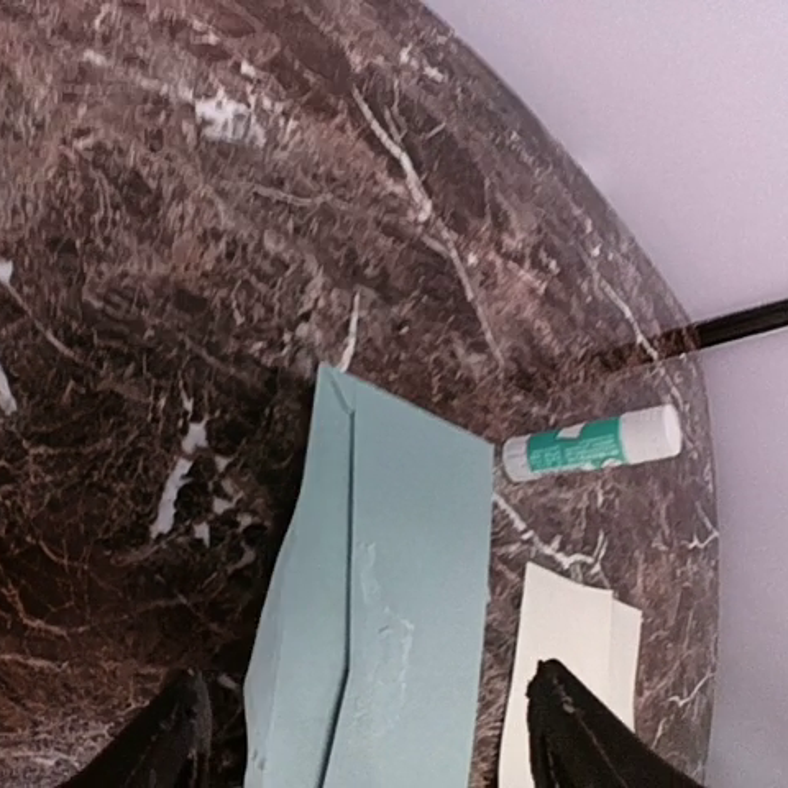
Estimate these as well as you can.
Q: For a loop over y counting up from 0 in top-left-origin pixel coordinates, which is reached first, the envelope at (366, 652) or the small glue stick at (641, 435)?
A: the small glue stick
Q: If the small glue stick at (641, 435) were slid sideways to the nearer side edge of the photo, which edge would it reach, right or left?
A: right
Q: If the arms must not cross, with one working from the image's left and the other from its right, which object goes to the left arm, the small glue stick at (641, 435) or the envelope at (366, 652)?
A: the envelope
